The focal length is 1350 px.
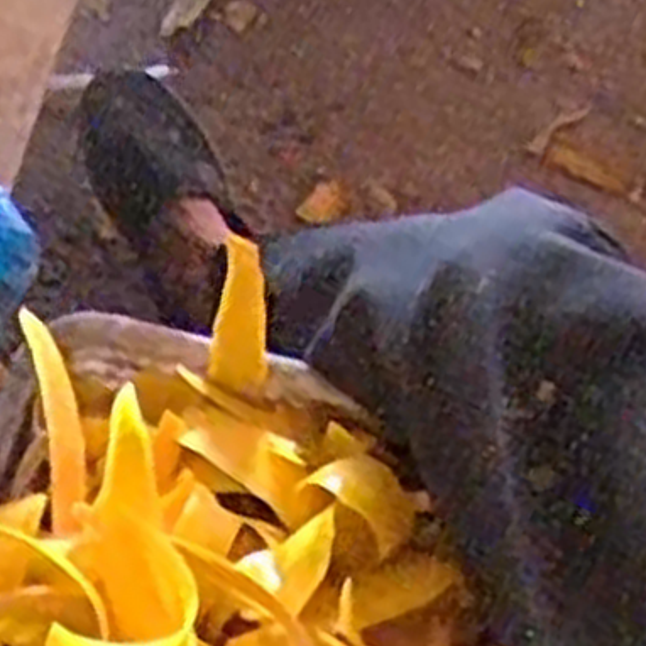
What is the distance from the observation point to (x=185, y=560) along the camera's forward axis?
572 millimetres

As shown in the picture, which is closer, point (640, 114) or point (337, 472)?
point (337, 472)

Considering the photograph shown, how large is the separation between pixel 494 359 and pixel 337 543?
0.406 ft

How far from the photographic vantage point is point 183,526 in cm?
58.4

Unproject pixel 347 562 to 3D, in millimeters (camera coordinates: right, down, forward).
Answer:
(10, 103, 612)

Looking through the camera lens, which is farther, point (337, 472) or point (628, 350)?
point (337, 472)

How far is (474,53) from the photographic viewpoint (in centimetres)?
119.0

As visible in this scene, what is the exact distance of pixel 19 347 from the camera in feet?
2.03

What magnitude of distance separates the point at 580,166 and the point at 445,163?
11.3 centimetres

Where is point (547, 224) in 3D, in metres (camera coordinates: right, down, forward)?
(0.091, -0.041, 0.564)

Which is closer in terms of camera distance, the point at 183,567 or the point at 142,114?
the point at 183,567

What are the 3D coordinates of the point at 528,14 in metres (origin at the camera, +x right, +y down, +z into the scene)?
(0.180, -0.270, 1.186)

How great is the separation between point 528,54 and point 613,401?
72.9cm

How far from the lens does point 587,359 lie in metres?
0.52

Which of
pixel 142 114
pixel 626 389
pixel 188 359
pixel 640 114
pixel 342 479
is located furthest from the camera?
pixel 640 114

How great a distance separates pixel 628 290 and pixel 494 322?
52 millimetres

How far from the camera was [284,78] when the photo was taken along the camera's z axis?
1.16 metres

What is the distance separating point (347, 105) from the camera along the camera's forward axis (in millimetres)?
1193

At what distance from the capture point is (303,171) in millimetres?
1120

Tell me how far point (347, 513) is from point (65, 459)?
0.13 m

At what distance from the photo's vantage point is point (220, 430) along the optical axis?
0.64m

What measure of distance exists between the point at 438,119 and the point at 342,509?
651 millimetres

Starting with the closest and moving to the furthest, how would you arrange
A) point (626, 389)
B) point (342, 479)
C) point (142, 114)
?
point (626, 389) → point (342, 479) → point (142, 114)
